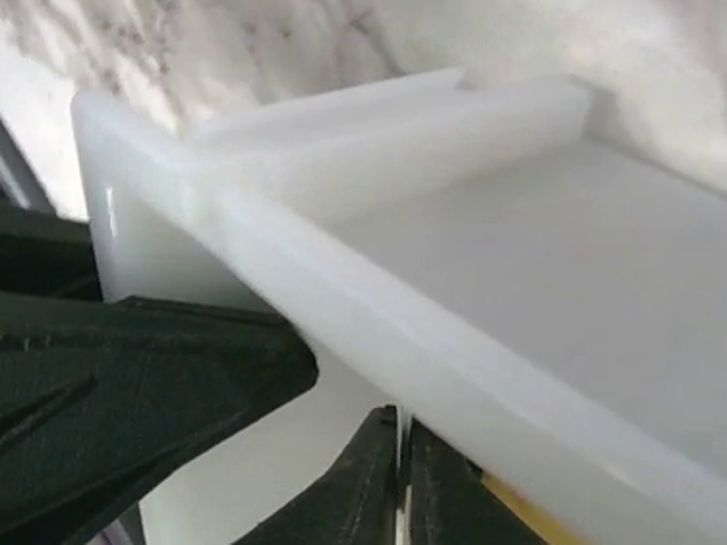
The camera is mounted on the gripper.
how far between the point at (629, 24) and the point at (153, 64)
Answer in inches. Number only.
6.5

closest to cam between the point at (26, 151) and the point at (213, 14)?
point at (213, 14)

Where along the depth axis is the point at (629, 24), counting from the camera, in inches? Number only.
5.1

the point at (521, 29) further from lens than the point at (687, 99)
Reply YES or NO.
YES

